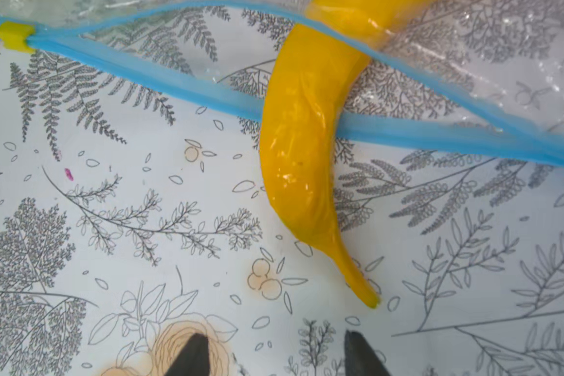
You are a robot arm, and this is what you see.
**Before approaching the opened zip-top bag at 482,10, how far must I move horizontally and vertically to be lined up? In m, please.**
Shift 0.090m to the right and 0.080m up.

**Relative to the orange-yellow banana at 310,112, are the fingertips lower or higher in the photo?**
In the photo, the fingertips appear lower than the orange-yellow banana at 310,112.

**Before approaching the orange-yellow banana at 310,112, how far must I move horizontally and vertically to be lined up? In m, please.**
Shift 0.016m to the right and 0.045m up.

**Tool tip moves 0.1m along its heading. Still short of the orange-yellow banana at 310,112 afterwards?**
nope

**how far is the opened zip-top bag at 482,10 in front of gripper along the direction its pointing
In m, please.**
Something like 0.093m.

